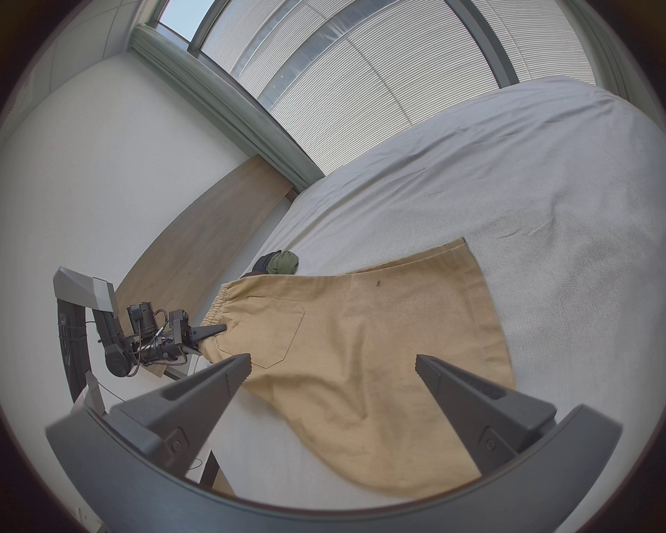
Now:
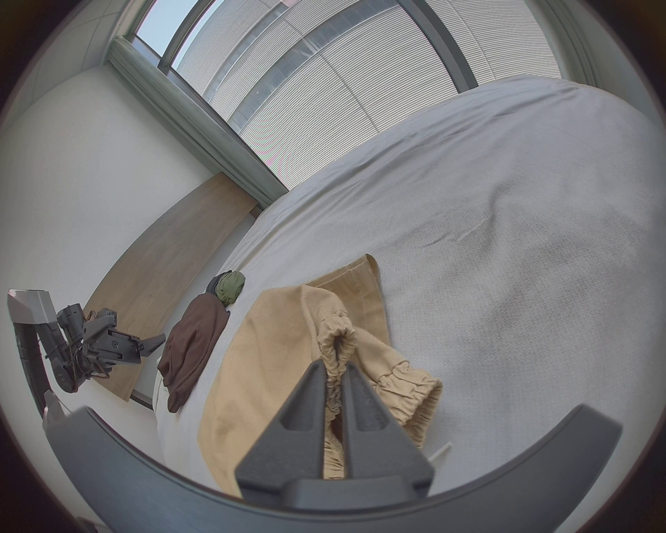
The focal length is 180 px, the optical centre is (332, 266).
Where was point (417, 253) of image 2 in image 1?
[496, 242]
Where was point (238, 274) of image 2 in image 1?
[291, 254]
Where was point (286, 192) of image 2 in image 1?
[323, 176]
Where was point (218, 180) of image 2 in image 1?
[254, 163]
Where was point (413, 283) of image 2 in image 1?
[497, 266]
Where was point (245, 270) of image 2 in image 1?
[296, 251]
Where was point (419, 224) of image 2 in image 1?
[494, 218]
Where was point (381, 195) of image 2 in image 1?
[449, 187]
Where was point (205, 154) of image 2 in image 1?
[241, 136]
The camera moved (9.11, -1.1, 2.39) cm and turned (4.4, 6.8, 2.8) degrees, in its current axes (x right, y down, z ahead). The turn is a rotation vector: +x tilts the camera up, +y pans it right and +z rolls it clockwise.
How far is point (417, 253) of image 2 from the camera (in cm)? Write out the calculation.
In image 1: (496, 242)
Lens distortion: too large to triangulate
Depth ≈ 17.1 cm
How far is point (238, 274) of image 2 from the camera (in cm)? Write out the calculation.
In image 1: (291, 254)
Lens distortion: too large to triangulate
Depth ≈ 50.3 cm
